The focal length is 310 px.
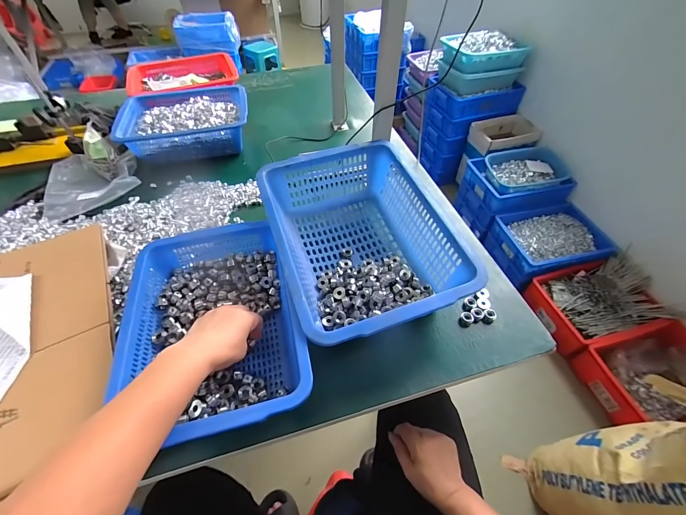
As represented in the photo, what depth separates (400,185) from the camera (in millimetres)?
577

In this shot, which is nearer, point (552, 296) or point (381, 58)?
point (381, 58)

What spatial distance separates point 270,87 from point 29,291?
0.925 meters

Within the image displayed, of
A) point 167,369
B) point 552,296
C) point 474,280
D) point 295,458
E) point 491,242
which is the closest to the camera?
point 167,369

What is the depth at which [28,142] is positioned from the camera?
2.687ft

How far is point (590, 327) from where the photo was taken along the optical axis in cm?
113.3

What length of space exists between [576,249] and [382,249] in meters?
1.263

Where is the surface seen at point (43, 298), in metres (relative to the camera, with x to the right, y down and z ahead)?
(-0.466, 0.063, 0.480)

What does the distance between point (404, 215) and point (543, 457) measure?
93.3 cm

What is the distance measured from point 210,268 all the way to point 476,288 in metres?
0.412

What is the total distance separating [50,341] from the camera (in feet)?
1.429

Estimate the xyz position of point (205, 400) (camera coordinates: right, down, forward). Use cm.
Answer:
(-17.4, 18.2, 39.3)

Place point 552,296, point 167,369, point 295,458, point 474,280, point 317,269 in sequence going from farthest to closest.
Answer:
point 552,296, point 295,458, point 317,269, point 474,280, point 167,369

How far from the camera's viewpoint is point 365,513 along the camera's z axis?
1.730 ft

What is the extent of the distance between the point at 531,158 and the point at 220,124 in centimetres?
158.0

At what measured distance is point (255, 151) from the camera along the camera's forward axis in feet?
2.844

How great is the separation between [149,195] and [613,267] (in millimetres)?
1801

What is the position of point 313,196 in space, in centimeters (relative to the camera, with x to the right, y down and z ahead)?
(-5.9, -12.3, 62.0)

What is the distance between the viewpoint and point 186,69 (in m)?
1.035

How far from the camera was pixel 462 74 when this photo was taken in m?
1.599

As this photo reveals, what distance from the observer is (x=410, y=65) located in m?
1.947

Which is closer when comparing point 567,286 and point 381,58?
point 381,58
